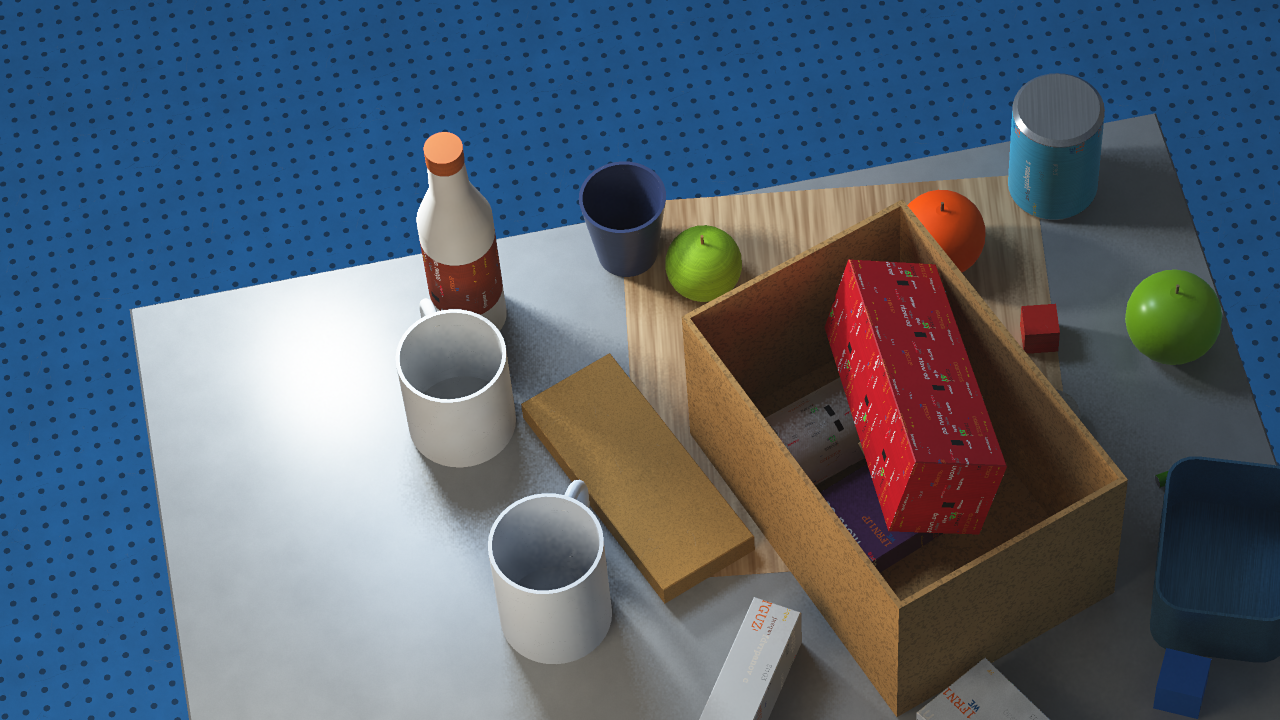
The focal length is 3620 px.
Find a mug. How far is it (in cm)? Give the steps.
Position in the image: (456, 386)
Edges: (444, 310), (467, 466)
Size in pixels = √((467 - 444)² + (466 - 310)²) = 158 px
Real size ≈ 12.7 cm
Depth = focal length × real size / size in pixels = 3620 × 12.7 / 158 = 291.0 cm
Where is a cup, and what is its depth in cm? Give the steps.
Position in the image: (624, 216)
Edges: (622, 161), (622, 276)
Size in pixels = 276 - 161 = 115 px
Real size ≈ 9.5 cm
Depth = focal length × real size / size in pixels = 3620 × 9.5 / 115 = 299.0 cm
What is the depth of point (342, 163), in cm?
397.8
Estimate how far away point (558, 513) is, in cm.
275.3
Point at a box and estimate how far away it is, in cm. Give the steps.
Position in the image: (914, 398)
Edges: (852, 416), (975, 377)
Size in pixels = √((975 - 852)² + (416 - 377)²) = 129 px
Real size ≈ 10.0 cm
Depth = focal length × real size / size in pixels = 3620 × 10.0 / 129 = 280.6 cm
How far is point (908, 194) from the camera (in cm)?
300.3
